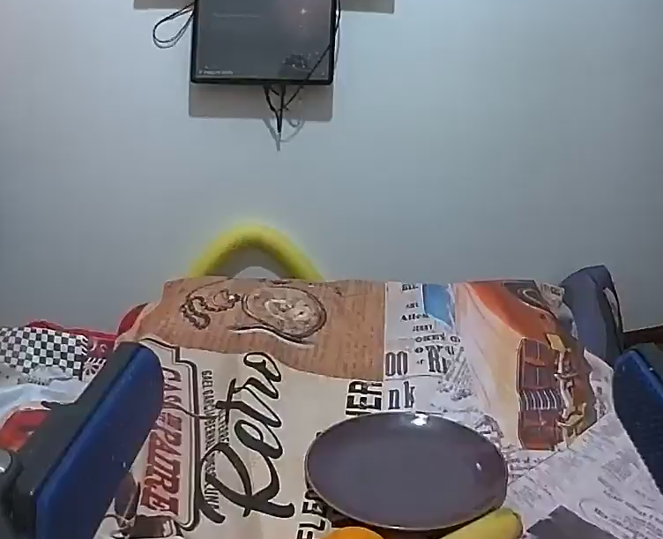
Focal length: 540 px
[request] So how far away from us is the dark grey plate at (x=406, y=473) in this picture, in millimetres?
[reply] I'd estimate 512 mm.
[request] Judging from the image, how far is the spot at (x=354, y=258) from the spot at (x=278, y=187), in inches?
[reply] It comes to 12.5 in.
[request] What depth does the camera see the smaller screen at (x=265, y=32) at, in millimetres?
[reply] Approximately 1333 mm.
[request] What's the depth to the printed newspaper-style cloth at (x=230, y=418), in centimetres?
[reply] Maybe 57.4 cm.
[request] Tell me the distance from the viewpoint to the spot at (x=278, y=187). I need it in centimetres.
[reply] Roughly 155.0 cm.
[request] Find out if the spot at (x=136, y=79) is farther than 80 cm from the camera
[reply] yes
